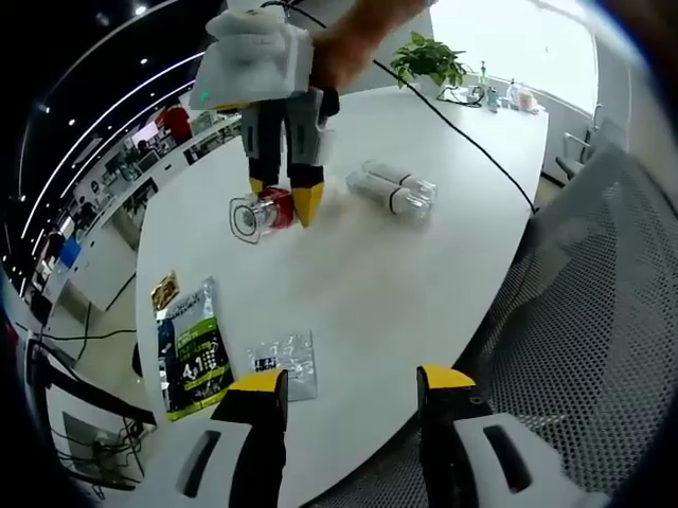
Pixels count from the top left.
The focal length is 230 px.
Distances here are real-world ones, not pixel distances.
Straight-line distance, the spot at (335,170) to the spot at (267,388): 36.7 cm.
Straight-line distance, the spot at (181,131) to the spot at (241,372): 410.0 cm.
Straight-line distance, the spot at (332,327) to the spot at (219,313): 13.5 cm.
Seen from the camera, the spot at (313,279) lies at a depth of 22.8 cm.
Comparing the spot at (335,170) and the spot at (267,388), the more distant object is the spot at (335,170).
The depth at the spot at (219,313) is 22.1 cm.
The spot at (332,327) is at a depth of 19.2 cm.
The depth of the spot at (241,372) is 17.5 cm.
